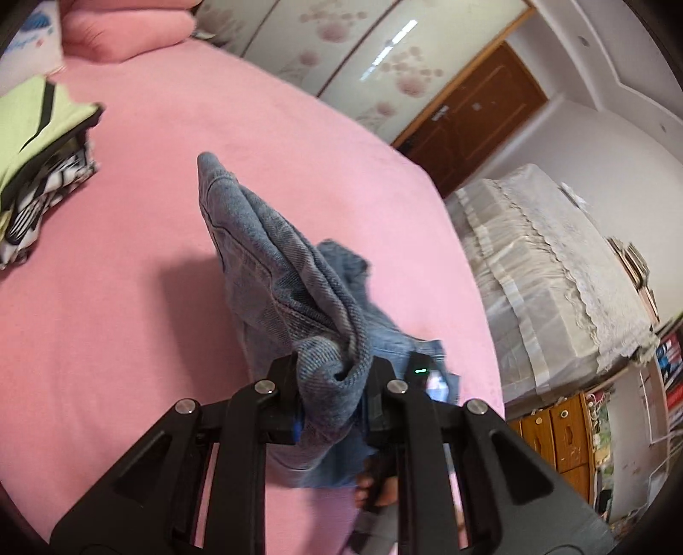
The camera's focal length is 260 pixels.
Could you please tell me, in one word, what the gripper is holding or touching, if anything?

Denim

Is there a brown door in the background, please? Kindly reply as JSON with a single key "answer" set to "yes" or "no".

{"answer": "yes"}

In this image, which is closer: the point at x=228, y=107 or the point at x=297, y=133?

The point at x=228, y=107, it seems.

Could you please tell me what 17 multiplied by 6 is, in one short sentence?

17 multiplied by 6 is 102.

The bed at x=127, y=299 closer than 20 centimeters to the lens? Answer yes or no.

No.

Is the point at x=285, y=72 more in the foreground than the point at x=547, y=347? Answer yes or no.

No.

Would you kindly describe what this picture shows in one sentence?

A wrist or hand-held camera looks down past a black gripper at a bedroom with a pink-covered surface, some folded fabric, a door and a lace-covered piece of furniture.

